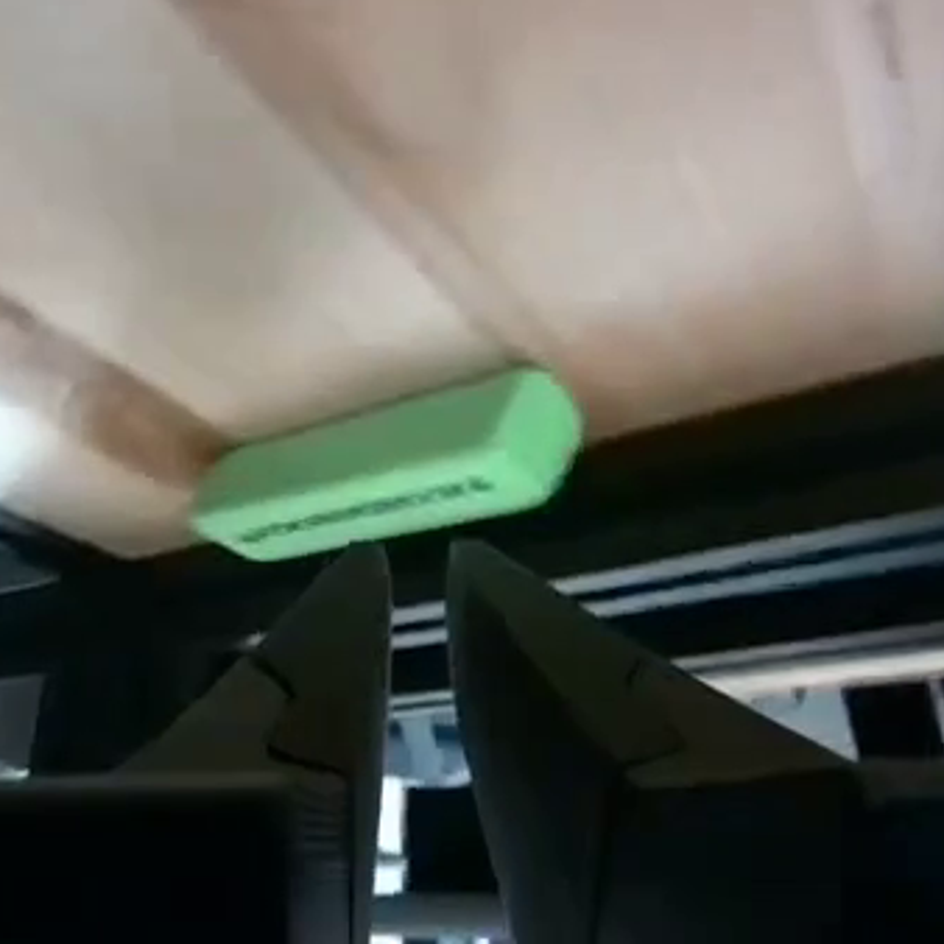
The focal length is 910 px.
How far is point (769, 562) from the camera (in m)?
0.124
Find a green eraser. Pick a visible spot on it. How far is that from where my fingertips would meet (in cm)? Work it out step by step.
Where the fingertips would meet: at (434, 590), depth ≈ 10.9 cm
Green eraser: at (451, 456), depth ≈ 12.2 cm
Forward = object depth - fingertip depth = 12.2 - 10.9 = 1.3 cm
Right of the fingertips ≈ 0.3 cm
Down from the fingertips ≈ -1.6 cm
Distance = √(forward² + right² + down²) = √(1.3² + 0.3² + (-1.6)²) = 2.1 cm
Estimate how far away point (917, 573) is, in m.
0.124
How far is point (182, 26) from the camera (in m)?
0.073
